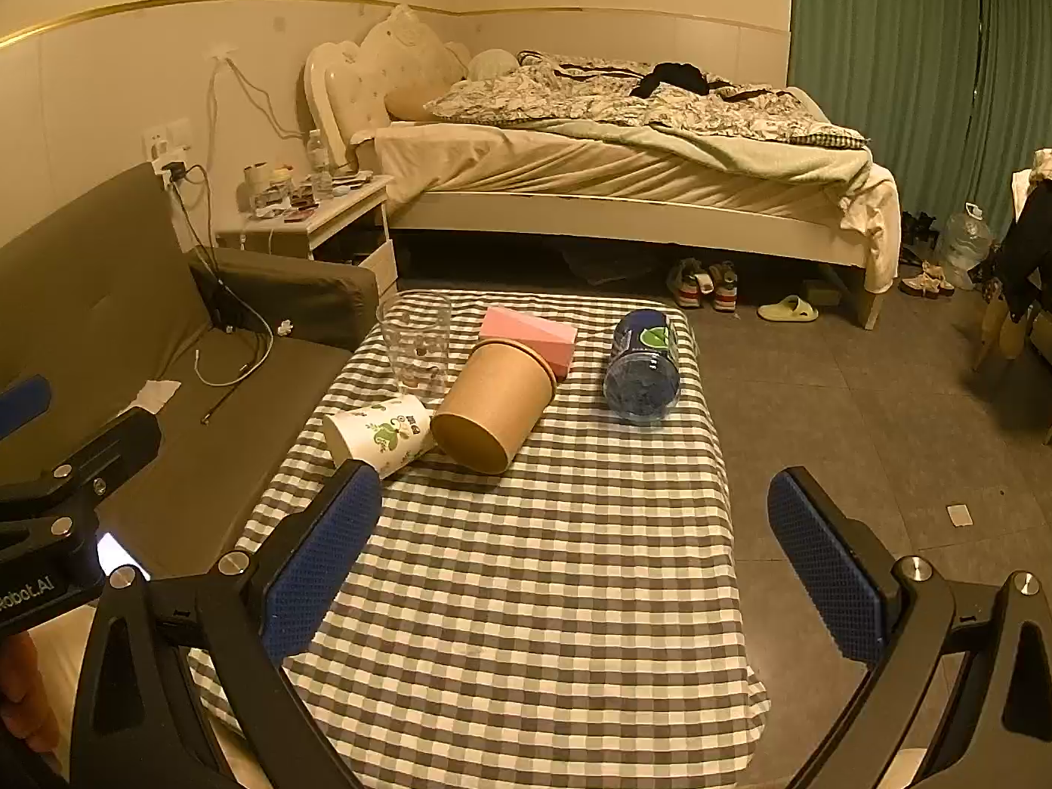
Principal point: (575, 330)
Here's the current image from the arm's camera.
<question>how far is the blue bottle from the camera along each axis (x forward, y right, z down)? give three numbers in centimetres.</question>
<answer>(42.4, 5.9, 4.9)</answer>
